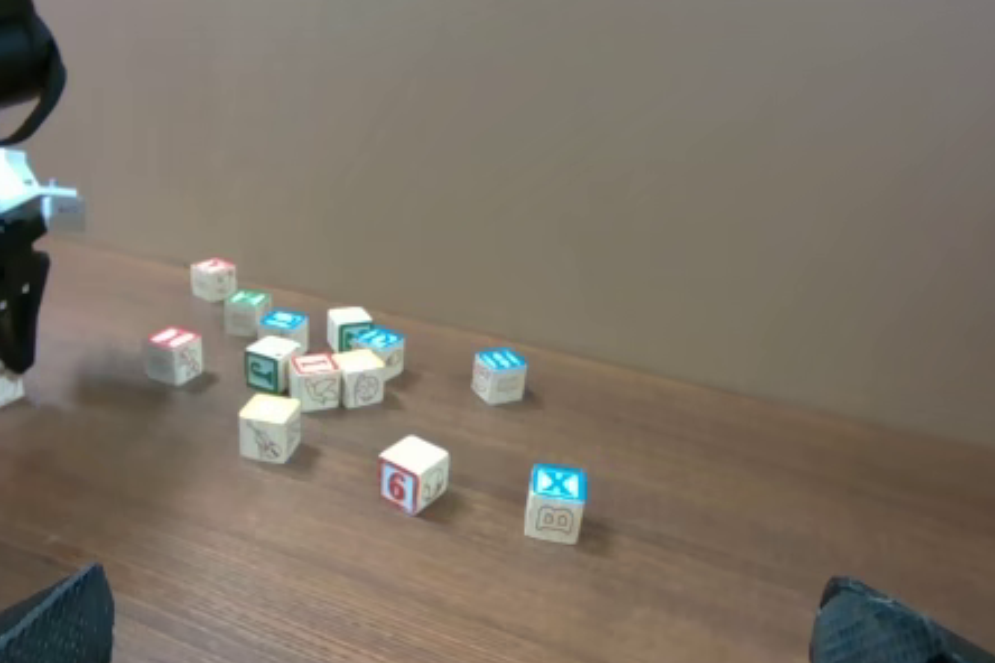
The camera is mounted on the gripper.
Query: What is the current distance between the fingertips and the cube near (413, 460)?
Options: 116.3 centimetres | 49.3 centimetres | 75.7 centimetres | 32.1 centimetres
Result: 32.1 centimetres
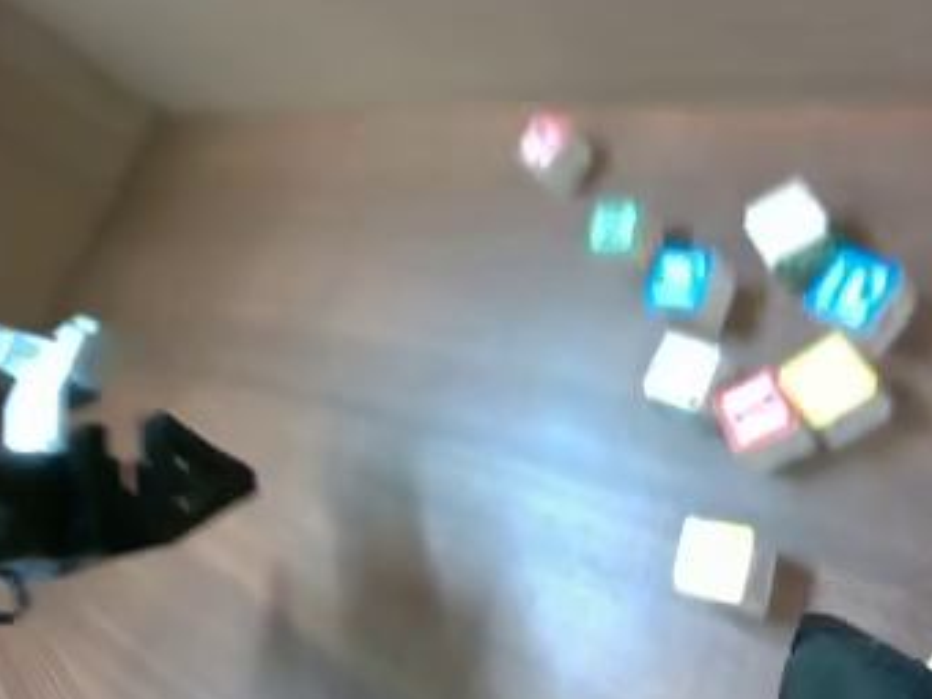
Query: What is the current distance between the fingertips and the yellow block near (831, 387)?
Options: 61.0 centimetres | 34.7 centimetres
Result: 34.7 centimetres
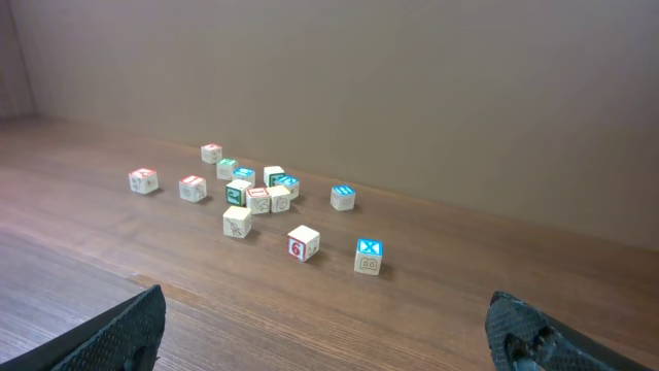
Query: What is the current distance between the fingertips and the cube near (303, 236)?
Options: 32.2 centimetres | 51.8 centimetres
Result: 32.2 centimetres
